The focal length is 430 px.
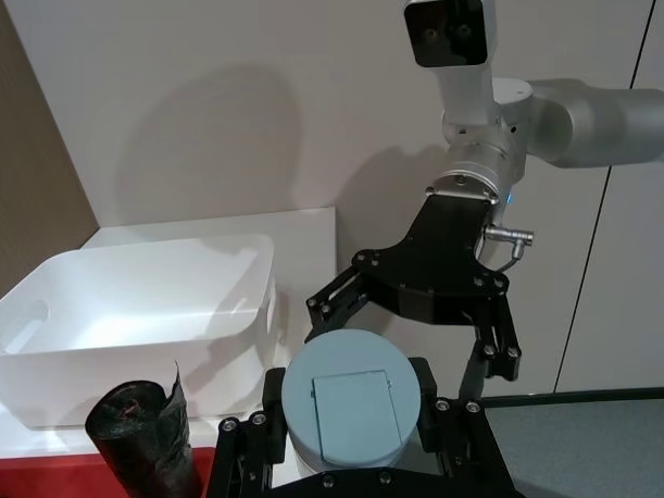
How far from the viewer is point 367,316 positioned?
0.96 metres

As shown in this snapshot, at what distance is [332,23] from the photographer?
2.123 ft

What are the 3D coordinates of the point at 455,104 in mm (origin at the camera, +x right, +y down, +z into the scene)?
(83, -96, 283)

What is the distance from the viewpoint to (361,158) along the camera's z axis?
762 millimetres

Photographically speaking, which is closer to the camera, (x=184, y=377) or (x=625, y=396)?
(x=184, y=377)

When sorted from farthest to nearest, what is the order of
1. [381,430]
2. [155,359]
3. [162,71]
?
1. [162,71]
2. [155,359]
3. [381,430]

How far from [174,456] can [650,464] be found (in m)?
1.15

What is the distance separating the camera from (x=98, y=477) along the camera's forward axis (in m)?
0.34

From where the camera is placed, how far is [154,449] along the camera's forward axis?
25.8cm

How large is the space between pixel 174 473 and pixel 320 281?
381 mm

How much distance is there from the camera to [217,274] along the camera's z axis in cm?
56.6

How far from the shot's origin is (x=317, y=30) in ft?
2.14

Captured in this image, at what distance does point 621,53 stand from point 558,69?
97 mm

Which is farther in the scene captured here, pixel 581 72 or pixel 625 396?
pixel 625 396

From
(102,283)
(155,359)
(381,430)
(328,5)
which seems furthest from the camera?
(328,5)

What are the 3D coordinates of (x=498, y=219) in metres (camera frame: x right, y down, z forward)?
(0.115, -0.021, 0.296)

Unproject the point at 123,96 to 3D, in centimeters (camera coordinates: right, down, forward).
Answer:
(-35.0, -25.6, 70.7)

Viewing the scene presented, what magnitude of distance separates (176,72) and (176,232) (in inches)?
11.04

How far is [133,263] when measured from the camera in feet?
1.82

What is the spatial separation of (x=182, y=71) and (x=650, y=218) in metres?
0.91

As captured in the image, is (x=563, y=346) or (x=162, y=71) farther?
(x=563, y=346)

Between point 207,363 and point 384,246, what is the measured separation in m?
0.53

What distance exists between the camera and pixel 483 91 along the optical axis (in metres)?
0.27
